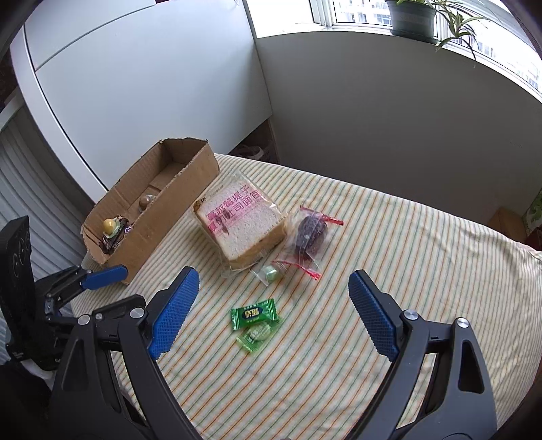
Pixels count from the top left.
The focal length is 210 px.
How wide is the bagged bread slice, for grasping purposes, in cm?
7.8 centimetres
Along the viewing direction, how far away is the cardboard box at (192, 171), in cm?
29.6 centimetres
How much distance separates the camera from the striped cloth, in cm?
14.0 centimetres
